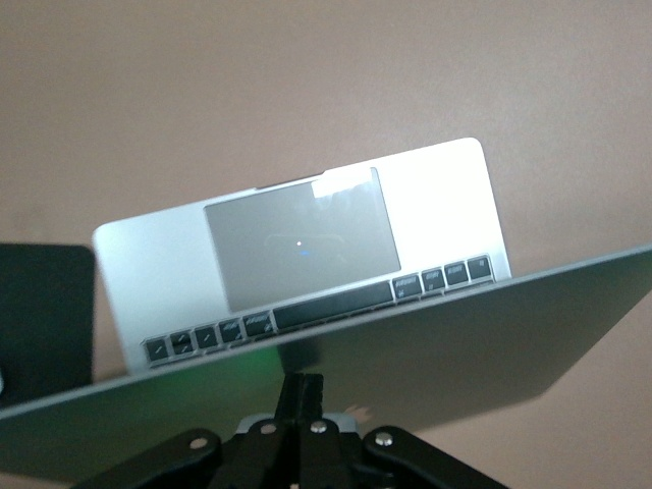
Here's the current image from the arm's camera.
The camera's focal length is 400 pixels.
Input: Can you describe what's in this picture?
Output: A partly open silver laptop sits on a plain tan surface, seen from above its screen, with a black gripper at the bottom edge and a dark flat object at the left.
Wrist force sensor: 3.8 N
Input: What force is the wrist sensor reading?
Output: The wrist sensor reads 3.8 N.
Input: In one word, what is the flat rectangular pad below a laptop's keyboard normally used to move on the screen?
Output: Cursor
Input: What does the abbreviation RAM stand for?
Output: Random access memory
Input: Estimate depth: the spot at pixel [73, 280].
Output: 300 millimeters.
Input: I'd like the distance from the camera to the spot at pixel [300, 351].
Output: 164 millimeters.
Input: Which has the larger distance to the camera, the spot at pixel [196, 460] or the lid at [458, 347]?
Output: The lid at [458, 347].
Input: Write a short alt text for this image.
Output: Silver laptop on a tan surface, seen from above
